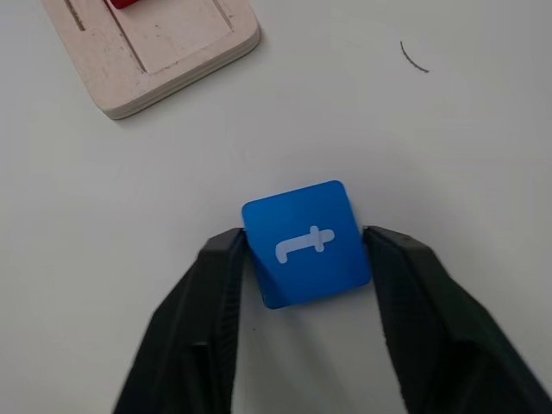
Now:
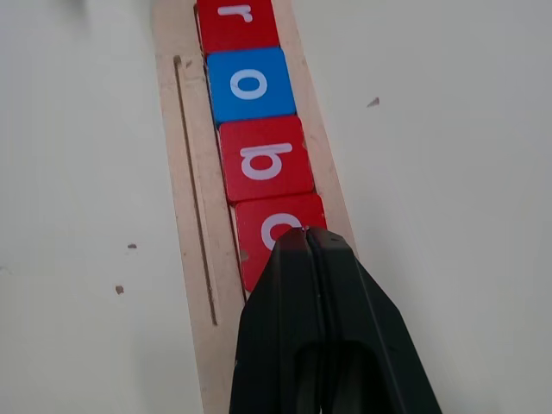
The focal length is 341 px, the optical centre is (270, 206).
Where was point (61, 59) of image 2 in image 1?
out of view
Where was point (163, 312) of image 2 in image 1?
[42, 68]
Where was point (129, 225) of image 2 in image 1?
out of view
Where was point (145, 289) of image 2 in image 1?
[17, 53]
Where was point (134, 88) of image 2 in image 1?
out of view
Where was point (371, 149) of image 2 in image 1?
out of view
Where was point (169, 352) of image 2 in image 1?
[59, 100]
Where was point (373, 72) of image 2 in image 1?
out of view
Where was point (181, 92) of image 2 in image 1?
out of view
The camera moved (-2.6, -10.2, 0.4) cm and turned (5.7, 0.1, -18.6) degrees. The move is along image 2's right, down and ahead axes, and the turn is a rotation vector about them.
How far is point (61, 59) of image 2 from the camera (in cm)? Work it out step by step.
Same point in image 1: out of view, so can't triangulate
Estimated depth ≈ 14.4 cm
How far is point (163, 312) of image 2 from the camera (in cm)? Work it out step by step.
Same point in image 1: (42, 68)
Lens distortion: small
Corrected for the turn = (42, 68) rotated by (-5.7, -0.1, 18.6) degrees = (99, 44)
Disparity in y = 44 − 312 = -268 px
Pixels from centre = 44 − 206 = -162 px
Depth = (focal length × move down − pixels from centre × move ahead) / disparity = (341 × (-10.2) − (-162) × 0.4) / (-268) = (-3478.2 − (-64.8)) / (-268) = -3413.4 / (-268) = 12.7 cm
